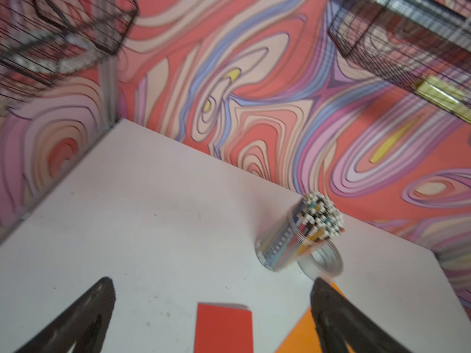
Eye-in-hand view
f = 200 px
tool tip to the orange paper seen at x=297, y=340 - 40.9 cm
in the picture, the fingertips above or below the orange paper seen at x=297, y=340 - above
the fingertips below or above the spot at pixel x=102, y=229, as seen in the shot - below
